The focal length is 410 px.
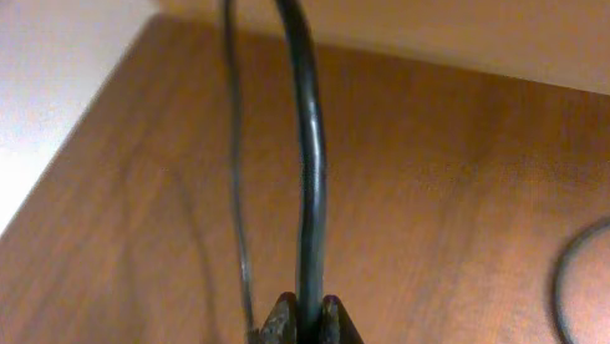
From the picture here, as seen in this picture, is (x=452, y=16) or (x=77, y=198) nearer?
(x=452, y=16)

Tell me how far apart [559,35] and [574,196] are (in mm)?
117

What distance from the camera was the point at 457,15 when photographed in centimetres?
31.2

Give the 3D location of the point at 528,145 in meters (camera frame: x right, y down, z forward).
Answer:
(0.175, -0.021, 0.310)

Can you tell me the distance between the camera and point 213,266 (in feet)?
1.110

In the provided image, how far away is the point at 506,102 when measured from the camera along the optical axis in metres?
0.330

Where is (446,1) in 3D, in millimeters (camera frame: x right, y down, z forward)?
(109, -131, 305)

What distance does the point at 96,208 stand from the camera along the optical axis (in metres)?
0.397

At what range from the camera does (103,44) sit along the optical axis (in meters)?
0.451

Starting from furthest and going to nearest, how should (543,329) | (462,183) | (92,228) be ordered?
(92,228) > (462,183) > (543,329)

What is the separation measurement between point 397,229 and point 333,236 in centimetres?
5.1

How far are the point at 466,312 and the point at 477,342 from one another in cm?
1.9

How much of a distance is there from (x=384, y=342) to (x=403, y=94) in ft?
0.678

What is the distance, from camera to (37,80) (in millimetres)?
402

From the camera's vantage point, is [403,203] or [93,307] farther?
[93,307]

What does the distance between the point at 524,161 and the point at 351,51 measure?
18.8cm

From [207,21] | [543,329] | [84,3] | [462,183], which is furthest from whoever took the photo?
[207,21]

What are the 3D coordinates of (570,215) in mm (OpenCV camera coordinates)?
(189, 31, 281)

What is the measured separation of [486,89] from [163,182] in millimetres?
305

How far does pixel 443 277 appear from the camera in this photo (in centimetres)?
28.7

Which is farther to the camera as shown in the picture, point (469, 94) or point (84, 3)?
point (84, 3)

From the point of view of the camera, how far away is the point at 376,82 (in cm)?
37.2

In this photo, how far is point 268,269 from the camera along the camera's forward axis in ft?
1.065
